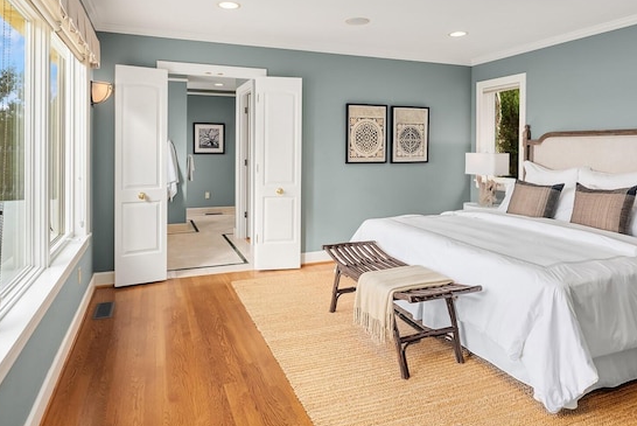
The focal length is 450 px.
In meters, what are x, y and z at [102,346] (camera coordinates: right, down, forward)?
(-1.45, 0.89, 2.92)

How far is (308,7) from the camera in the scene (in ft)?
12.3

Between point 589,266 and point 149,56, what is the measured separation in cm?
415

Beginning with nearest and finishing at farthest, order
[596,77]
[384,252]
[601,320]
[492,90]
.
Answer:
[601,320] < [384,252] < [596,77] < [492,90]

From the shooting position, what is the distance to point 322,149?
5208 millimetres

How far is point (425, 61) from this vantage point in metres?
5.65

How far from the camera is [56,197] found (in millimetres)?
3187

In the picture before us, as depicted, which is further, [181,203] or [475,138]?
[181,203]

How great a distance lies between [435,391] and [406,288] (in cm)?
57

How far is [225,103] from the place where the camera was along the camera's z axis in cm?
920

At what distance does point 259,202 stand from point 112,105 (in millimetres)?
1736

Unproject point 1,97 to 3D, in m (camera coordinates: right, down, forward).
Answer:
(-1.43, -0.52, 1.96)

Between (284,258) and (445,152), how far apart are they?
2618 millimetres

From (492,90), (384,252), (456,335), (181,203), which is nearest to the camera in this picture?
(456,335)

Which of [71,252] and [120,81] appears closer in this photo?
[71,252]

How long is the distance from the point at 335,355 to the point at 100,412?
4.49 feet

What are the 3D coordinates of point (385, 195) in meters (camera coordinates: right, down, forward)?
(0.84, -0.22, 5.61)

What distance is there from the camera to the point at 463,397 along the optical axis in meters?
2.38

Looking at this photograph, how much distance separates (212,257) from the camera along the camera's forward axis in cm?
553

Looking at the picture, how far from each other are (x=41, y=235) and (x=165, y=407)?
1.27m

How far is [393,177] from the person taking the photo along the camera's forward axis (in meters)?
5.64

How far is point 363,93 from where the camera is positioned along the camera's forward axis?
17.6 ft
